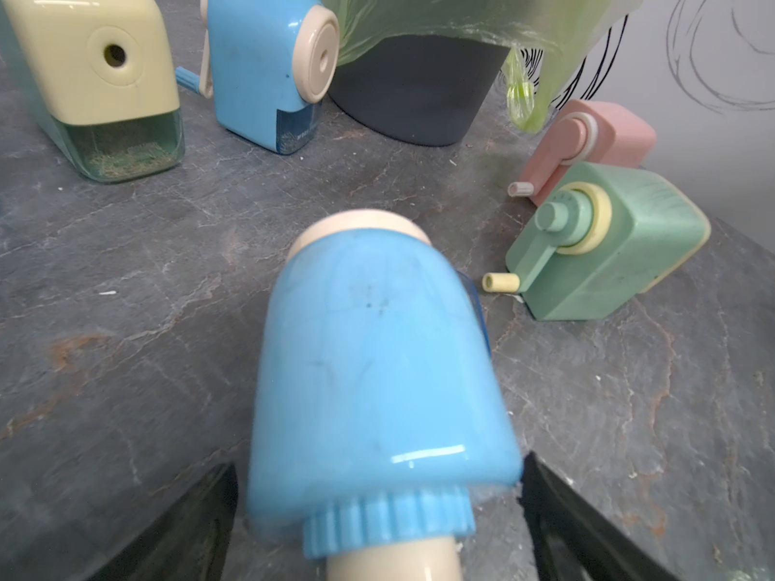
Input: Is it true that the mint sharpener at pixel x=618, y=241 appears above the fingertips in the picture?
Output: yes
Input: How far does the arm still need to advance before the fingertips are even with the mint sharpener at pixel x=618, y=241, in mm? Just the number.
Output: 86
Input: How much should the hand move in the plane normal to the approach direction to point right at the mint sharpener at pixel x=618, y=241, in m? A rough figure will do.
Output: right 0.12 / up 0.04
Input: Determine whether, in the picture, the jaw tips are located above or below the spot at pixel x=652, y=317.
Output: below
